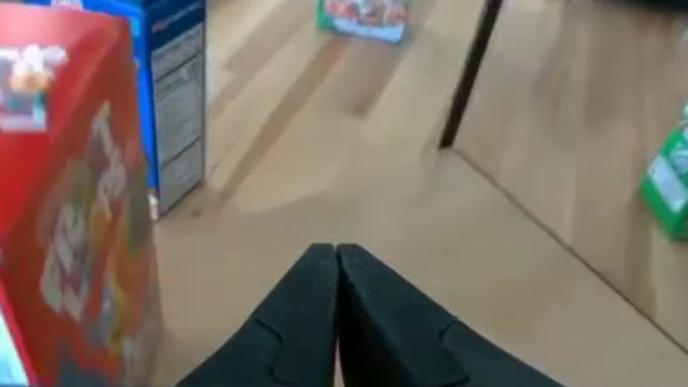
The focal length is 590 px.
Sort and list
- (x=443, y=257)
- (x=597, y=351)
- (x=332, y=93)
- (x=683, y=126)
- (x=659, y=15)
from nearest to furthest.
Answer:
(x=597, y=351) → (x=443, y=257) → (x=683, y=126) → (x=332, y=93) → (x=659, y=15)

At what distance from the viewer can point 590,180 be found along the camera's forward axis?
0.38m

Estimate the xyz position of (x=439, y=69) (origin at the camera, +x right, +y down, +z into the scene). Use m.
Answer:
(0.072, -0.096, 0.461)

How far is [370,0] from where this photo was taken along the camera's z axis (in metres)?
0.46

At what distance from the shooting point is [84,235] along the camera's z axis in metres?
0.12

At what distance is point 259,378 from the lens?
6.0 cm

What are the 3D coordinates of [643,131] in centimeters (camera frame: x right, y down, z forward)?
(20.9, -4.4, 43.3)

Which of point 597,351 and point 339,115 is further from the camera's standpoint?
point 339,115

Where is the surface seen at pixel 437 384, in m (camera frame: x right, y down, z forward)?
(0.009, 0.019, 0.062)

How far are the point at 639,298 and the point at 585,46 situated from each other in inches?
10.90

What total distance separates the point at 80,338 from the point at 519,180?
0.30m

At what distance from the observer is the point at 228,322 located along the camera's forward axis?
0.21m

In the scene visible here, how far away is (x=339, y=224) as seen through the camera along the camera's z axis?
10.26 inches

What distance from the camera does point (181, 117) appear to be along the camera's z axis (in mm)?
280

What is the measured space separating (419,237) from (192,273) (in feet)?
0.32

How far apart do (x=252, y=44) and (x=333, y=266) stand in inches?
15.23

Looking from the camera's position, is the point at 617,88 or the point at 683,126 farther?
the point at 617,88

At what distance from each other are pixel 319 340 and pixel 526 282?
0.653 feet

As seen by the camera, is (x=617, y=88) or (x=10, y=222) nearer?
(x=10, y=222)

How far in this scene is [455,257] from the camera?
256 mm

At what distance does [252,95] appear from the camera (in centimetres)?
40.3

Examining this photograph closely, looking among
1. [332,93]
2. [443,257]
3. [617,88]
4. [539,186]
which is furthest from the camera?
[617,88]

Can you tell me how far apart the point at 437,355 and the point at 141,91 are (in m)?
0.22
